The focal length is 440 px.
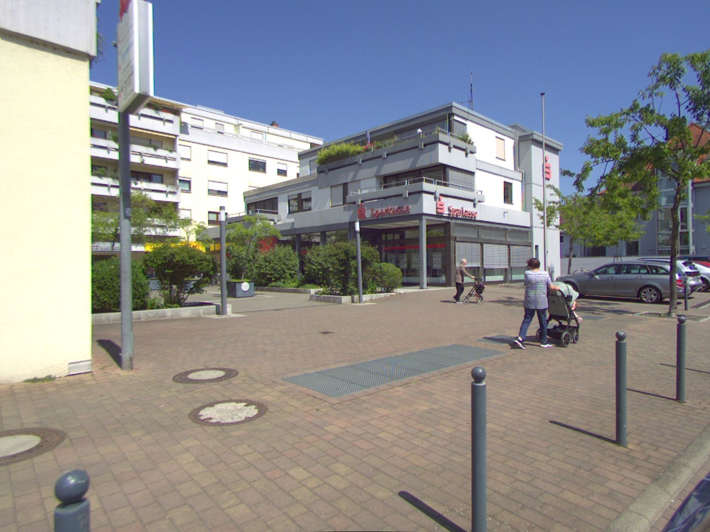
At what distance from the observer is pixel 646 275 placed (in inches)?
608

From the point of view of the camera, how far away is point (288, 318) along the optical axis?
11506 mm

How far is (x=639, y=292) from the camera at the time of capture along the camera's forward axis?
51.3ft

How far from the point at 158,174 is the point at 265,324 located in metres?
31.7

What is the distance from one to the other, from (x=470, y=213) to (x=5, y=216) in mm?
20848

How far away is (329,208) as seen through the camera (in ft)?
83.8

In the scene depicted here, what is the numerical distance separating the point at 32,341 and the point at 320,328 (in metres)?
5.19

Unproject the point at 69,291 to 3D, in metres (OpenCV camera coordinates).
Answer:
(-3.53, 0.31, 5.52)

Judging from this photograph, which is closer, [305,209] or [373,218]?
[373,218]

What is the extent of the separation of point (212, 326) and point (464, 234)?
16084 millimetres

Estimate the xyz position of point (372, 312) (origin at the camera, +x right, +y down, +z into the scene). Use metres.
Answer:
(0.48, 1.26, 12.33)

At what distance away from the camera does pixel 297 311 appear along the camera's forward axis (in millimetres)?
13399

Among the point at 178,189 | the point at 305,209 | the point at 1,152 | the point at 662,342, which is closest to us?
the point at 1,152

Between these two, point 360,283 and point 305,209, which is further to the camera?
point 305,209

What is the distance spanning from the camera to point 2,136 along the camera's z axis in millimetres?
5067

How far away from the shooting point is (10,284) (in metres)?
5.11

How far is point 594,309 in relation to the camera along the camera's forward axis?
43.2 ft

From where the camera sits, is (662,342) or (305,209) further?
(305,209)

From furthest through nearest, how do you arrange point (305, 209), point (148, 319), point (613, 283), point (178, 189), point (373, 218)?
point (178, 189) → point (305, 209) → point (373, 218) → point (613, 283) → point (148, 319)

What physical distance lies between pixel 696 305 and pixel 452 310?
8.58 meters

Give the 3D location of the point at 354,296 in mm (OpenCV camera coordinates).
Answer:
(-13, 1129, 16811)

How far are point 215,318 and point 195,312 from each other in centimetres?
103

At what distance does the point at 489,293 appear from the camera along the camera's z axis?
18.2 meters
